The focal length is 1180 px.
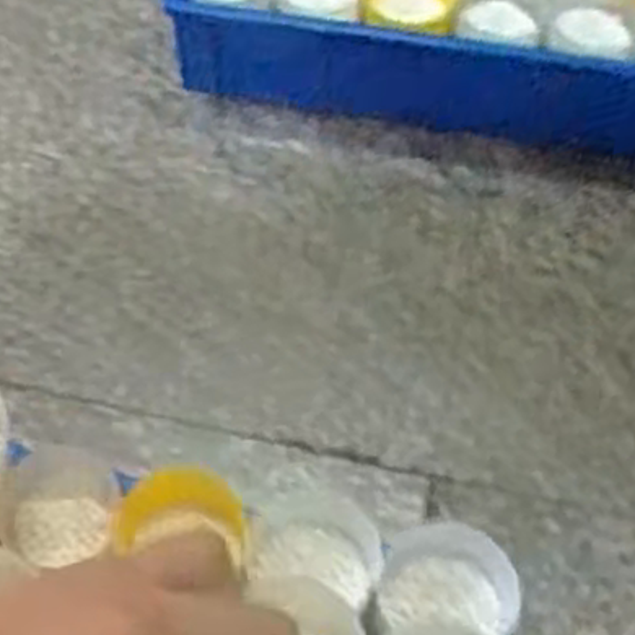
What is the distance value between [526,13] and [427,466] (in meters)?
0.301

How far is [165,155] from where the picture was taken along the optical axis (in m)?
0.856

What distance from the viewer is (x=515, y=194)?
0.850 metres

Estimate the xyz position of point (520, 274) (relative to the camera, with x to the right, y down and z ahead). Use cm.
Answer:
(13.6, -2.9, 80.5)

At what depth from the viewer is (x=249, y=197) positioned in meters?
0.840

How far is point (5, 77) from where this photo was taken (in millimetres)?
886

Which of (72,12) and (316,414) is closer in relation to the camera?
(316,414)

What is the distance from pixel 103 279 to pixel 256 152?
147 mm

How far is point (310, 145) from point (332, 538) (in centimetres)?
35.9

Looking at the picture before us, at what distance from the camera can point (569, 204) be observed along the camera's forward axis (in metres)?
0.834

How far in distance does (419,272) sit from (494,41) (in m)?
0.163

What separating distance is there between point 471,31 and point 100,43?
29.1 centimetres

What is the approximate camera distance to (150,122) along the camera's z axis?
861 mm

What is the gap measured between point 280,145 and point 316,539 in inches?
14.14

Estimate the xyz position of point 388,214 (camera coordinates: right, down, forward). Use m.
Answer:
(0.050, -0.073, 0.840)

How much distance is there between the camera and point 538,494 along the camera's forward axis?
0.757 meters

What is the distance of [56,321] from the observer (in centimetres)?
79.3

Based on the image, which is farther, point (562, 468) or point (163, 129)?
point (163, 129)

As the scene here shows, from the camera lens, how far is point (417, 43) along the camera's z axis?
80.6 centimetres

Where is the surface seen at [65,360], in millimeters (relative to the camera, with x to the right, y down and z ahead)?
(-169, 29, 781)
